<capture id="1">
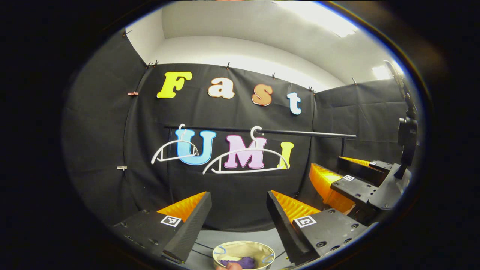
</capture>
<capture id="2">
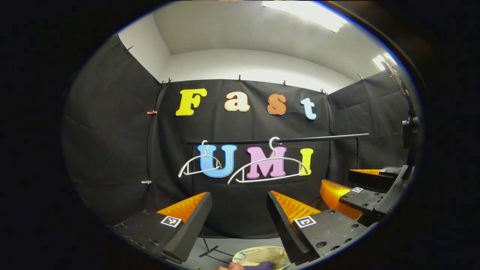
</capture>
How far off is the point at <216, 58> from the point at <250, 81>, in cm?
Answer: 87.1cm
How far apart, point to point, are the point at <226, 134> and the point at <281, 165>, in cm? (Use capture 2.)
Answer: 54.3cm
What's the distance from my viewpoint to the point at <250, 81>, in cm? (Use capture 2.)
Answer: 107.8cm
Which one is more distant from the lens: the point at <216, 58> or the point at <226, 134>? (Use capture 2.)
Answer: the point at <216, 58>
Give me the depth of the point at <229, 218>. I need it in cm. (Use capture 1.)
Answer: 87.1cm
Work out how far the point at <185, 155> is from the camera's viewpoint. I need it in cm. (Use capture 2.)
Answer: 91.0cm
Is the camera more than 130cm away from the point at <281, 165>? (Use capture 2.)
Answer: no
